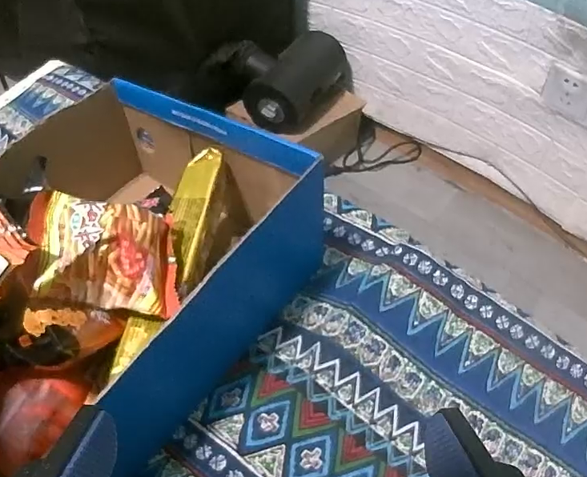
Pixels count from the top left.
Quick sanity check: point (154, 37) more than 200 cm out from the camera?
nope

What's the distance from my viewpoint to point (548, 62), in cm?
69.8 cm

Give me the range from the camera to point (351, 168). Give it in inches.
39.9 in

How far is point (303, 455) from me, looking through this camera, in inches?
11.5 in

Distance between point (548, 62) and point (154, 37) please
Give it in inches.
25.1 in

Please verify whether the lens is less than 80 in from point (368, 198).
yep

